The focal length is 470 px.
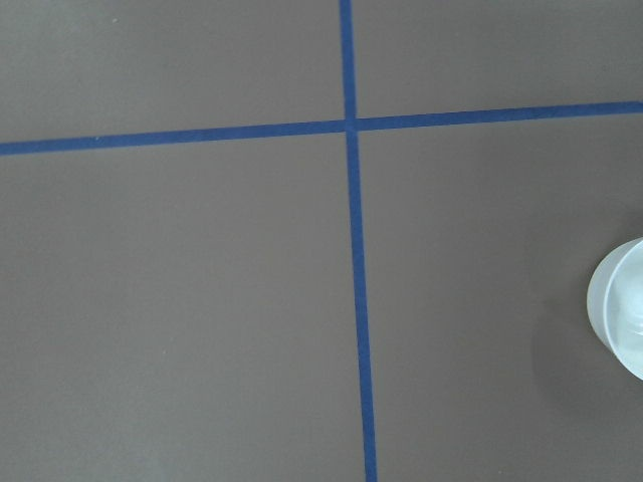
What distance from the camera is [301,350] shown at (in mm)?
388

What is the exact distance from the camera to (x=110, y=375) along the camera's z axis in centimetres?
39.0

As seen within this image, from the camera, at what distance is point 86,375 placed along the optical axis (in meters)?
0.390

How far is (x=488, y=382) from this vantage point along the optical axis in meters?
0.387

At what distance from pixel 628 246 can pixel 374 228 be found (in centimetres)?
19.8

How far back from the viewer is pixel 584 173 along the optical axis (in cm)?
37.9

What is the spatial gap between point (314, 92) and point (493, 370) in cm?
27.2

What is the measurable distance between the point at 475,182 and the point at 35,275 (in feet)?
1.220

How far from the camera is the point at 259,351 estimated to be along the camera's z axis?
38.8 centimetres

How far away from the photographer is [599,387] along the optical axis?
386 mm

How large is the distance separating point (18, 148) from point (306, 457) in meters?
0.351

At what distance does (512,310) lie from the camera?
0.384m

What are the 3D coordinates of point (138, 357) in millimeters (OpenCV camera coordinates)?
(-153, 96, 389)

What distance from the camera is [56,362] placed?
390 millimetres

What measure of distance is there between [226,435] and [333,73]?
31.2 cm

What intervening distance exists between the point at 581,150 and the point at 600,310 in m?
0.129

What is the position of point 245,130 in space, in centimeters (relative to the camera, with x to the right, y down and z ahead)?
(-6.2, -9.2, 38.1)

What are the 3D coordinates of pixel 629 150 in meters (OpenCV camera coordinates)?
(0.250, -0.076, 0.378)
